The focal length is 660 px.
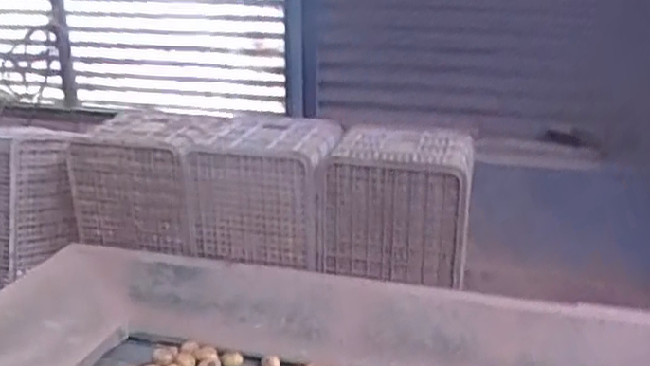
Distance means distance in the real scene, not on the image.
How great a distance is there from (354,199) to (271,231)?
0.256m

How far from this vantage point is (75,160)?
5.937 ft

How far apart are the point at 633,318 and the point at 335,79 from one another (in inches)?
43.75

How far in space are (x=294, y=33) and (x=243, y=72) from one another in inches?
34.87

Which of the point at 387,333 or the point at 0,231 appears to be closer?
the point at 387,333

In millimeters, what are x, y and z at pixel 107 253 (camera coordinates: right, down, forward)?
(-553, 180, 1687)

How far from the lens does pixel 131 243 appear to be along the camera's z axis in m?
1.721

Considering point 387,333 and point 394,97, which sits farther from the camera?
point 394,97

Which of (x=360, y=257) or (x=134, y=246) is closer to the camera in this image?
(x=360, y=257)

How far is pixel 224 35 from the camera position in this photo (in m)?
2.323

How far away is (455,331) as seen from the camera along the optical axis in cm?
133.7

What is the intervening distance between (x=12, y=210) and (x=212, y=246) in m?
0.694

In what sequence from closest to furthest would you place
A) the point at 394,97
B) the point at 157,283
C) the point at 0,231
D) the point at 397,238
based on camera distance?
the point at 397,238 → the point at 157,283 → the point at 0,231 → the point at 394,97

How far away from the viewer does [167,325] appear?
150.6 centimetres

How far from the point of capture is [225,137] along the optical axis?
5.137 ft

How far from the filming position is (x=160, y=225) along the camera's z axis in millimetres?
1694

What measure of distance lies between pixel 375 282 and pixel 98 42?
68.20 inches

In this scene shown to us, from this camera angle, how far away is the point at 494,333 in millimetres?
1342

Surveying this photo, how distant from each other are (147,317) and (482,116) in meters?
1.137

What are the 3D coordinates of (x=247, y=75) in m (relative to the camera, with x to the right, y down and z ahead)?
(-0.280, -0.390, 2.408)

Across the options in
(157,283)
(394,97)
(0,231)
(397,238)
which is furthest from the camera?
(394,97)

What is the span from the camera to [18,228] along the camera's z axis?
1.891 metres

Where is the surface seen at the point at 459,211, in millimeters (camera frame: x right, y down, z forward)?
(286, 62, 1415)
